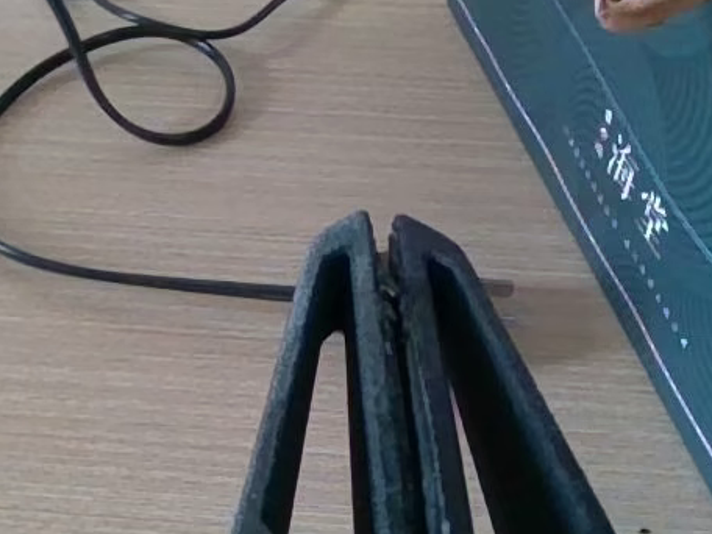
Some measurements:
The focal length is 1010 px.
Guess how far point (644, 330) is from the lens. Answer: 12.0 inches
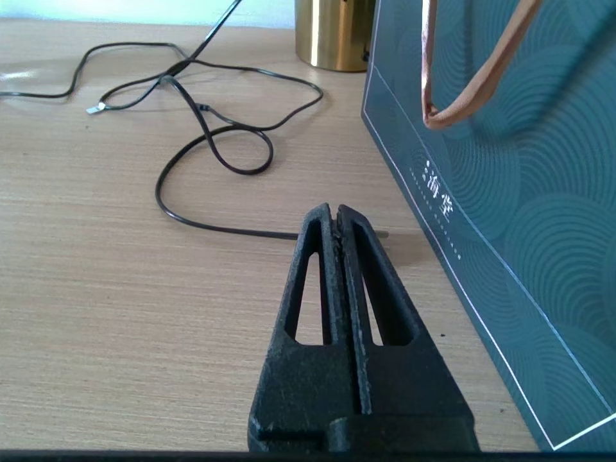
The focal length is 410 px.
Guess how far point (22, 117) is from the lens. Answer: 16.6 inches
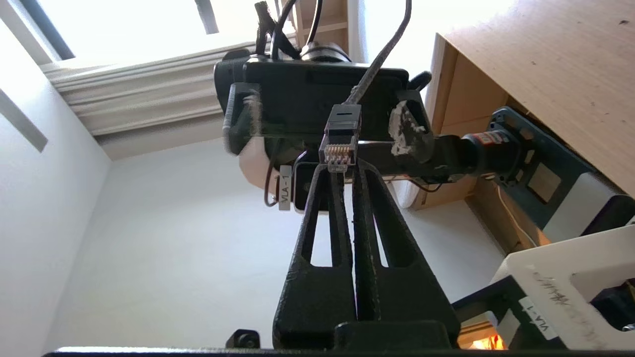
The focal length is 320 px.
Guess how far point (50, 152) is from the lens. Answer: 85.8 inches
